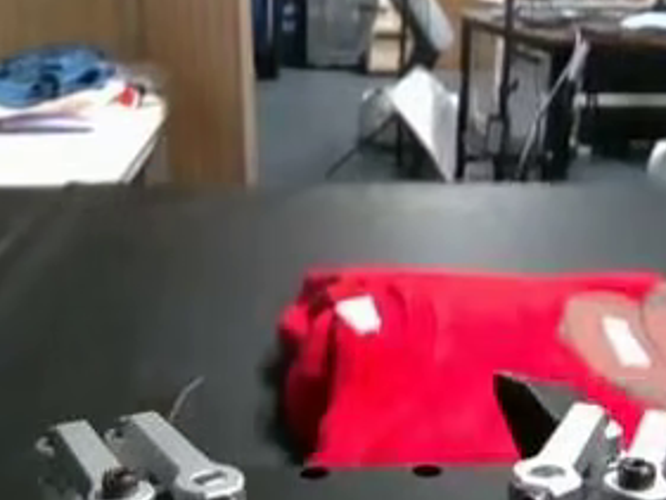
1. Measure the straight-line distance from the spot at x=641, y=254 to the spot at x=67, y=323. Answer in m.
0.420m
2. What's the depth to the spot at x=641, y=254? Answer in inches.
23.7in
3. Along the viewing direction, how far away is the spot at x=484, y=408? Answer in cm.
37.6cm
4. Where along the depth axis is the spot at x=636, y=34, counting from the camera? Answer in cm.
205.7cm
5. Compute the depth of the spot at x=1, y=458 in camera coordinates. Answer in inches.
14.0in
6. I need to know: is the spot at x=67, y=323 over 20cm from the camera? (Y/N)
Y
